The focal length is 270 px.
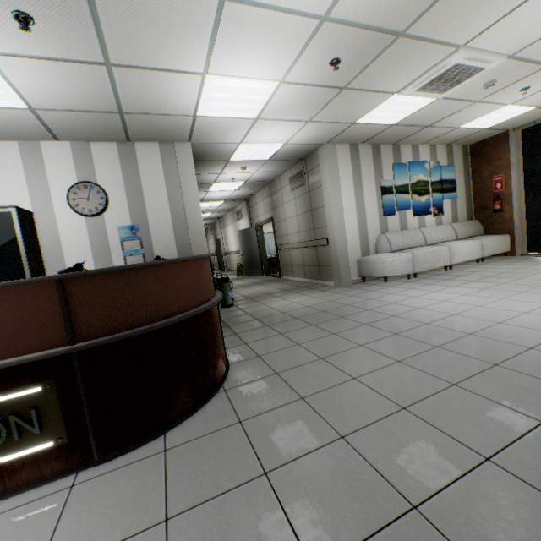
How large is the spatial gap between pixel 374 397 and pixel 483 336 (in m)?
1.60

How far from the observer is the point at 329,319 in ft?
13.0

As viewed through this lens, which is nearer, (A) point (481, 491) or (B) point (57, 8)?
(A) point (481, 491)

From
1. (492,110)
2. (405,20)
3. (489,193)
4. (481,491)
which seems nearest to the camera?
(481,491)

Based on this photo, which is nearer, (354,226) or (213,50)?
(213,50)

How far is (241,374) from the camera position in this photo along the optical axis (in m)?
2.64

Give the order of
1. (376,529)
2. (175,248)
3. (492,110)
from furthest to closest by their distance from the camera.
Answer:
1. (492,110)
2. (175,248)
3. (376,529)

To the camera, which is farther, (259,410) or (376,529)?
(259,410)

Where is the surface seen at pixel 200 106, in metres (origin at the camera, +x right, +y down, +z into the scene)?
(-1.00, -2.34, 3.87)

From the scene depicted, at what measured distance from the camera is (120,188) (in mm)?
4645

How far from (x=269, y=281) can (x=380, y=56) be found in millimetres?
6857

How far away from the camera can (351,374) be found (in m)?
2.33

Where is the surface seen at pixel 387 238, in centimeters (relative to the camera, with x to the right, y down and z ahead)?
(288, -78, 665)

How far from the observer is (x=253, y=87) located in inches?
141

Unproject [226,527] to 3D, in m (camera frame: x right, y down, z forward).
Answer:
(-0.19, 1.13, 1.19)

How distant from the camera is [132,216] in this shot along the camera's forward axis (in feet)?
15.5

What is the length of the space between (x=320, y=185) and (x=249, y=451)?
5.99 m

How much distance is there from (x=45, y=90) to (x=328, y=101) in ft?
12.1

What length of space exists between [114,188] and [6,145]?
4.92 ft

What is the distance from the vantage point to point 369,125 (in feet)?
17.8

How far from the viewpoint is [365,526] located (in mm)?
1116

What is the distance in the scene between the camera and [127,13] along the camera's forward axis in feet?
7.46

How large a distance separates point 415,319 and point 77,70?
4790mm
